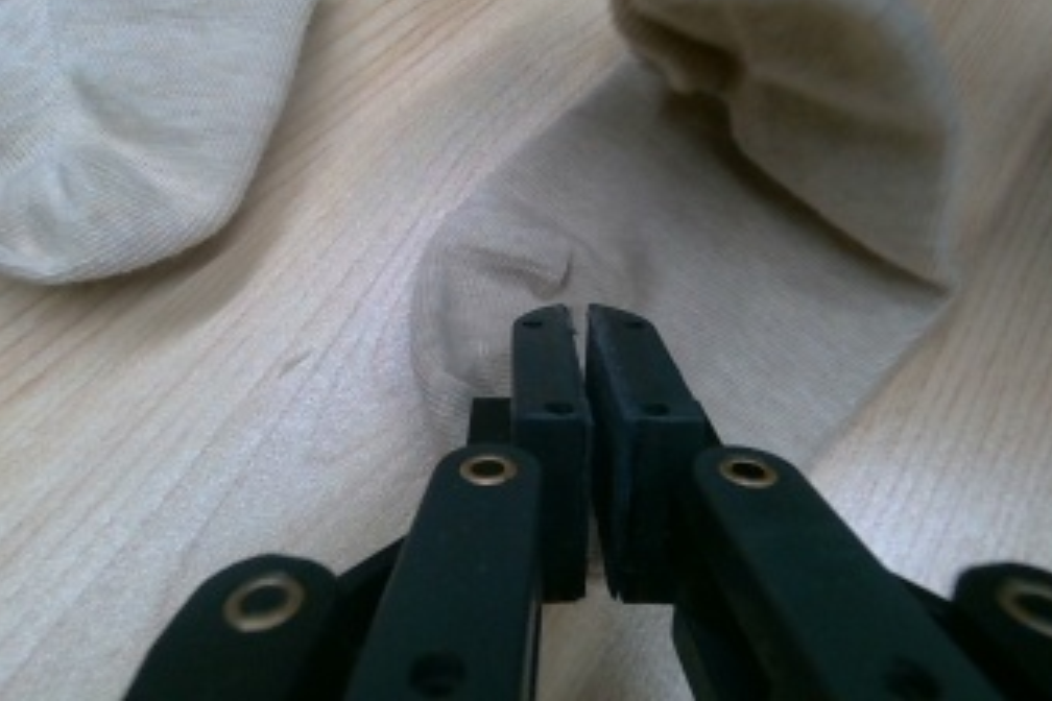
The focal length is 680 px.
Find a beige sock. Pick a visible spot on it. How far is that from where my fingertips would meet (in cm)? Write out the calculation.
Where the fingertips would meet: pixel (568, 371), depth ≈ 11.4 cm
Beige sock: pixel (727, 208), depth ≈ 13.8 cm
Ahead = object depth − fingertip depth = 13.8 − 11.4 = 2.4 cm
Right of the fingertips ≈ 3.4 cm
Down from the fingertips ≈ -3.1 cm
Total distance = √(ahead² + right² + down²) = √(2.4² + 3.4² + (-3.1)²) = 5.2 cm
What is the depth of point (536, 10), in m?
0.162
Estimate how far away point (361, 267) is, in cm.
12.8
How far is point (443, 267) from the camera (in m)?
0.127
